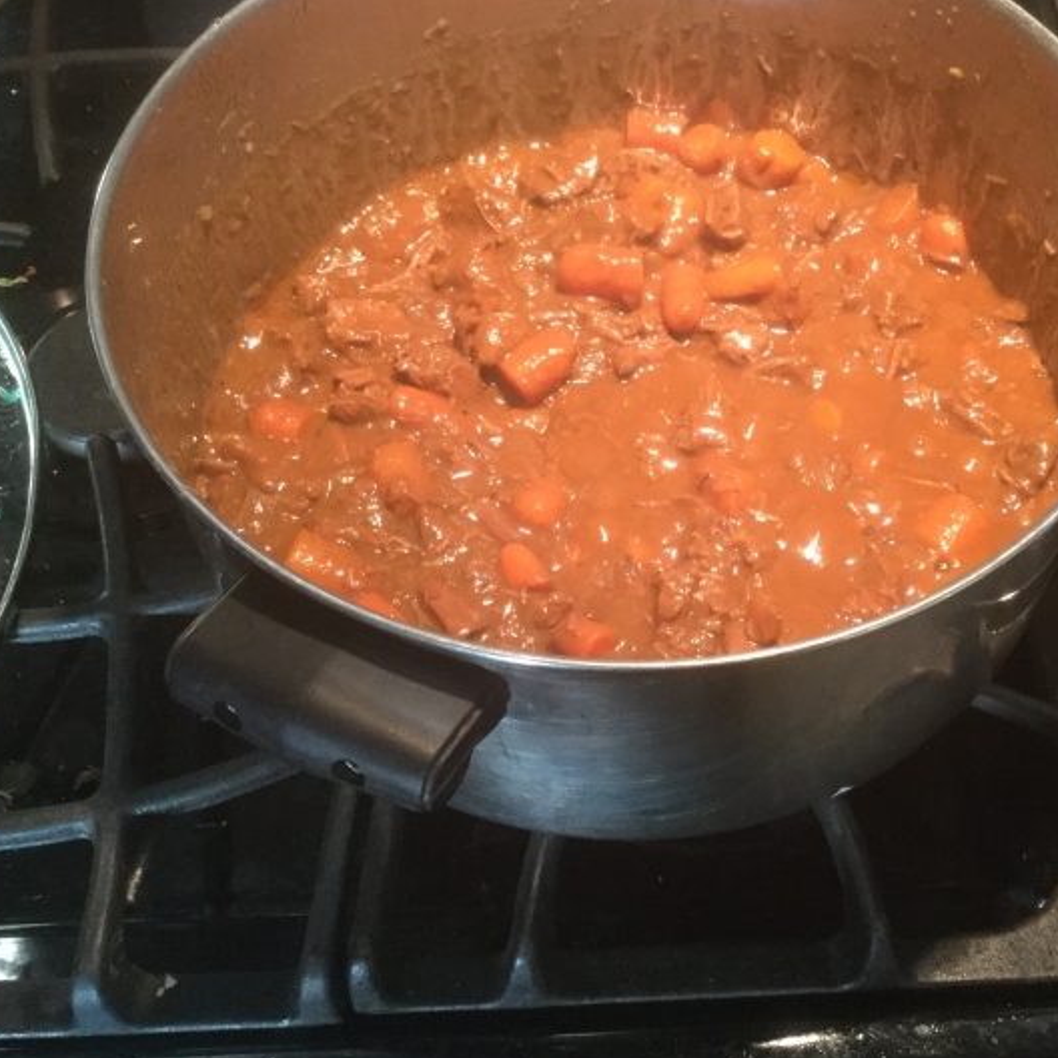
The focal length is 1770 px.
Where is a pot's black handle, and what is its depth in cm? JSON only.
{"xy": [335, 692], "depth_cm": 42.0}
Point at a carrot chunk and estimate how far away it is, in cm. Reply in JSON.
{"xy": [602, 273], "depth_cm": 61.2}
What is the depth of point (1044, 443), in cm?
56.7
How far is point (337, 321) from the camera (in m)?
0.62
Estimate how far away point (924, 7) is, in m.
0.57
